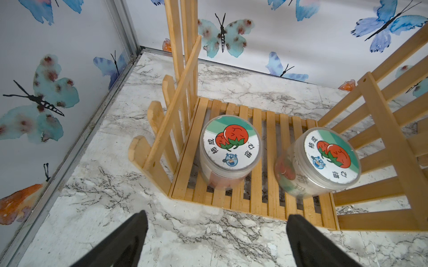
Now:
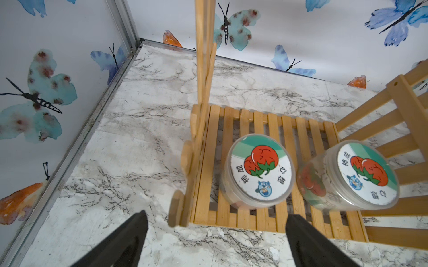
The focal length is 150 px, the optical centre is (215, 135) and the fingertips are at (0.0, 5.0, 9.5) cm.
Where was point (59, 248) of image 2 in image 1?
[59, 246]
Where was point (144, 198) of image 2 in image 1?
[144, 196]
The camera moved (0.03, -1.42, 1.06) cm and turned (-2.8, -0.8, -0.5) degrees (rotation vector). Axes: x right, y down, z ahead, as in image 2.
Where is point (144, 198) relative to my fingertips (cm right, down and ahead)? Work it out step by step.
In image 1: (144, 196)
Lens distortion: small
Without the rotation = (144, 196) rotated by (2.8, 0.8, 0.5) degrees = (147, 187)
Parallax in y = 187 − 198 = -11 px
Pixels from centre = 187 − 135 = 52 px
Depth = (focal length × move down − pixels from centre × move ahead) / parallax = (150 × (-1.42) − 52 × 1.06) / (-11) = (-213 − 55.12) / (-11) = -268.12 / (-11) = 24.4 cm
Right of the camera ≈ -11.7 cm
Down from the camera ≈ 9.5 cm
Offset = (right, down, depth) − fingertips = (-11.7, 9.5, 24.4) − (0.0, 5.0, 9.5) = (-11.7, 4.5, 14.9) cm
If I closed now, would that point be between the fingertips? no
